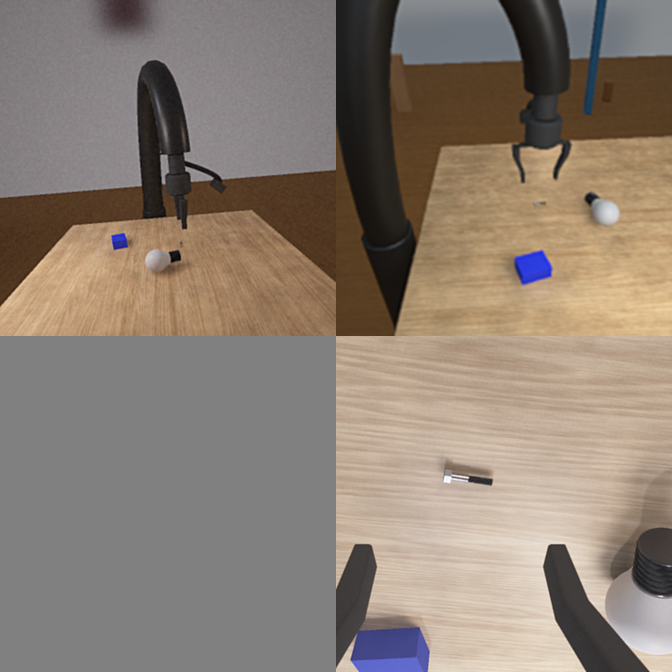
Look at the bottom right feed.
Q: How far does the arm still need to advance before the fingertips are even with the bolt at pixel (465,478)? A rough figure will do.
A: The bolt at pixel (465,478): 5 centimetres.
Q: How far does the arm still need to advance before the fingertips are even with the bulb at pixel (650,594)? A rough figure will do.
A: The bulb at pixel (650,594): 2 centimetres.
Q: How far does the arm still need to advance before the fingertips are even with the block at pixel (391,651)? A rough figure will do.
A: The block at pixel (391,651): 4 centimetres.
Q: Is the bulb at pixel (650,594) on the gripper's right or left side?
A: I'm going with right.
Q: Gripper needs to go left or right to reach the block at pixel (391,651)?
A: Hmm, left.
